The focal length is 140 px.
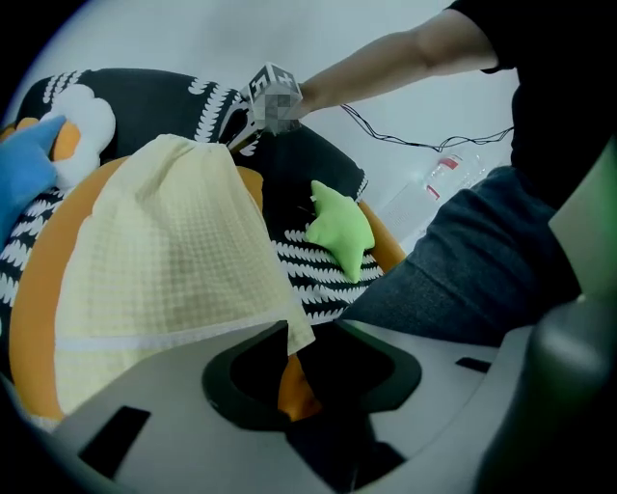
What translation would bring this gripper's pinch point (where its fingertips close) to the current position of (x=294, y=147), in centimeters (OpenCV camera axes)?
(-5.8, -37.5, 30.1)

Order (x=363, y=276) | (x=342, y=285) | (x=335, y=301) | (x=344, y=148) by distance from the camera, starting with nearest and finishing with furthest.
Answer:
(x=335, y=301) < (x=342, y=285) < (x=363, y=276) < (x=344, y=148)

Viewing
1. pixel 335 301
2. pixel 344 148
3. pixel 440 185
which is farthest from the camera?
pixel 440 185

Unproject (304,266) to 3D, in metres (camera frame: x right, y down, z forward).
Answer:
(-0.015, 0.048, 0.372)

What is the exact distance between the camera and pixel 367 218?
62.9cm

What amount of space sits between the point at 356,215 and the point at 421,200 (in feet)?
2.051

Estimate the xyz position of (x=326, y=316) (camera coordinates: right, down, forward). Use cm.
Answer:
(3.7, 16.0, 31.9)

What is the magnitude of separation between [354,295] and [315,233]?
21.6cm

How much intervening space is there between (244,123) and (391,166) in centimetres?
76.1

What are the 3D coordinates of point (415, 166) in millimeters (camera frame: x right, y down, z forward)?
(653, -504, 720)

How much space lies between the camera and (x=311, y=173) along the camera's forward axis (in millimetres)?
487

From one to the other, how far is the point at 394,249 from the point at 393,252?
14 millimetres

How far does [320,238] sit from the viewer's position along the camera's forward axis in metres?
0.403

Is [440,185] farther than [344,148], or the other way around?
[440,185]

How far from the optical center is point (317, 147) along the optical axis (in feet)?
1.458

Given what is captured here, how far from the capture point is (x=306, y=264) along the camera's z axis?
0.380 metres

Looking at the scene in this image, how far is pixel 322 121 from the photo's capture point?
1.429 feet

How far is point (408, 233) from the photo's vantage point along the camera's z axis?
2.663 ft

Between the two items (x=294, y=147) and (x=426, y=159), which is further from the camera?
(x=426, y=159)

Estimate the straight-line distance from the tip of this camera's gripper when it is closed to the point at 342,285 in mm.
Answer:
318

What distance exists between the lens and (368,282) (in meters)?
0.486

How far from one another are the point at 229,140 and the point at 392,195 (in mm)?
960

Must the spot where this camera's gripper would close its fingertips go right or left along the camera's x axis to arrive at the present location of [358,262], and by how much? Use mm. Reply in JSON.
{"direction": "right", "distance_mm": 138}

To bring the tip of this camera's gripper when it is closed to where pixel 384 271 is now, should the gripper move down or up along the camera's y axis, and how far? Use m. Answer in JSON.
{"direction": "down", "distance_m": 0.041}

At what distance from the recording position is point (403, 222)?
832 mm

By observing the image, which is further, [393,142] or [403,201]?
[403,201]

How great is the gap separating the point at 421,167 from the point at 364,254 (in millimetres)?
753
